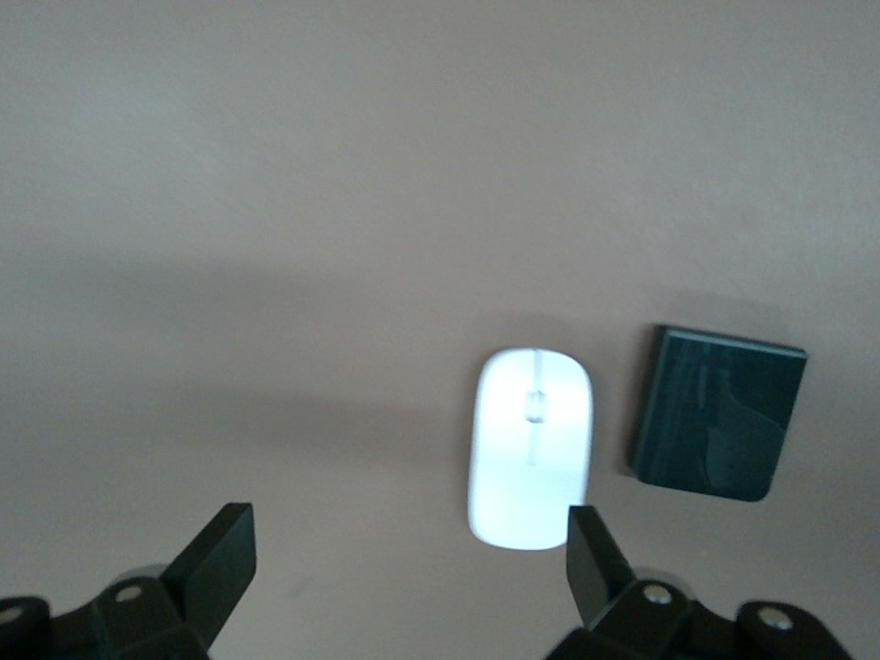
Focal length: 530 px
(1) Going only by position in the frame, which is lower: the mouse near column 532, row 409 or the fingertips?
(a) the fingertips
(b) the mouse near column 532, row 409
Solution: a
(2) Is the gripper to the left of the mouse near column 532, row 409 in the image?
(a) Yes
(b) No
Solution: a
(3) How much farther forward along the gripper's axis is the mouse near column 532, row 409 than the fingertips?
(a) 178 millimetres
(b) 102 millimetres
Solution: b
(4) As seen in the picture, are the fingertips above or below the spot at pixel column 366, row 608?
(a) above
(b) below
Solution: a
